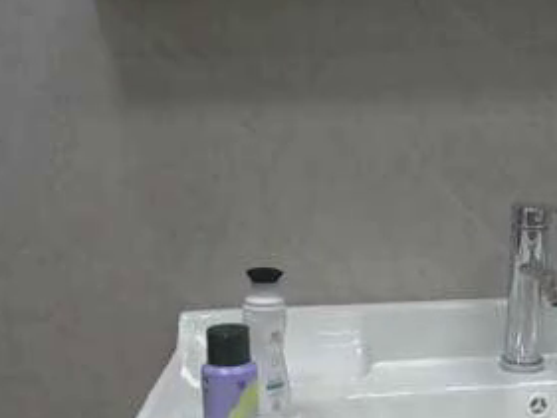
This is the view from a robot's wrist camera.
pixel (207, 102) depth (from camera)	92.2 cm
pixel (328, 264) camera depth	93.5 cm
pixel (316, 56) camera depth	91.5 cm
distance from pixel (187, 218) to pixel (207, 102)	13.5 cm
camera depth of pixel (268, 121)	92.2 cm
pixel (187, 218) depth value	93.4 cm
